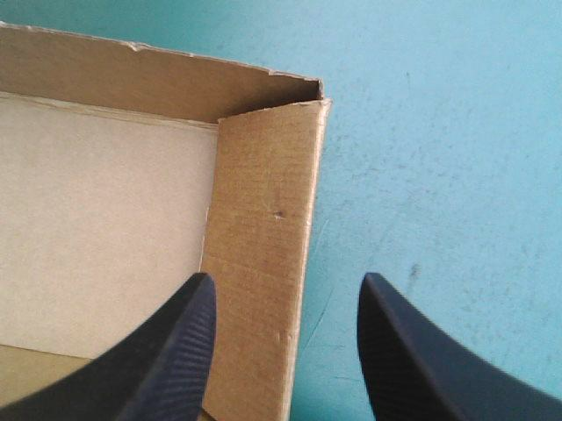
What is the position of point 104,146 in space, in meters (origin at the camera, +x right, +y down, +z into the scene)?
(-0.118, -0.029, 0.295)

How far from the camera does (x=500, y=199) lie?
311mm

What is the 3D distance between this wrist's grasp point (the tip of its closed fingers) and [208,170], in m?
0.18

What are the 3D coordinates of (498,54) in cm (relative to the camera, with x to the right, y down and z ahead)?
(15.8, -9.8, 31.7)

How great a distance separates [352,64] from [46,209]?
0.23 m

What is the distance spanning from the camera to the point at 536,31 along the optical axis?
0.32m

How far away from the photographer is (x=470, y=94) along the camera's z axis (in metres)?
0.32

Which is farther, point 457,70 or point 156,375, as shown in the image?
point 457,70

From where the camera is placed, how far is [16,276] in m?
0.29

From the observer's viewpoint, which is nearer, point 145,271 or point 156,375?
point 156,375

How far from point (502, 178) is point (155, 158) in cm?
24.4

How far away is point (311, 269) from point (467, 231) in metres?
0.11

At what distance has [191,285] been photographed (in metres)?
0.11

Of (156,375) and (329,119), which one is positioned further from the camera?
(329,119)

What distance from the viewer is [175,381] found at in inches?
3.27

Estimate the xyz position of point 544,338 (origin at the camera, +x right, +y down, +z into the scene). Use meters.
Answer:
(0.185, 0.104, 0.307)

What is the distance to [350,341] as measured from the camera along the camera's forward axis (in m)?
0.30

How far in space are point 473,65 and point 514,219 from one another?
0.376 feet

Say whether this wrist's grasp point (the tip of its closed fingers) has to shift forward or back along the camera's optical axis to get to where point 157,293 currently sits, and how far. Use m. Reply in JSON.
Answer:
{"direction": "forward", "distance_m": 0.169}

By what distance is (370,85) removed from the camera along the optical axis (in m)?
0.32

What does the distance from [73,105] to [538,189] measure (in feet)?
1.08

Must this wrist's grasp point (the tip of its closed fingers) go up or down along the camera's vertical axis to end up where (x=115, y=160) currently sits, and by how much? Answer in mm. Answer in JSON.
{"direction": "up", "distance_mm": 53}

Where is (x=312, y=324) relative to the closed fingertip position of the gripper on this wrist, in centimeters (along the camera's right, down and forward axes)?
(2.1, 6.2, 18.2)

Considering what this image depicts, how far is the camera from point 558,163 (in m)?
0.31

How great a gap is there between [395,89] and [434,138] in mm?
45
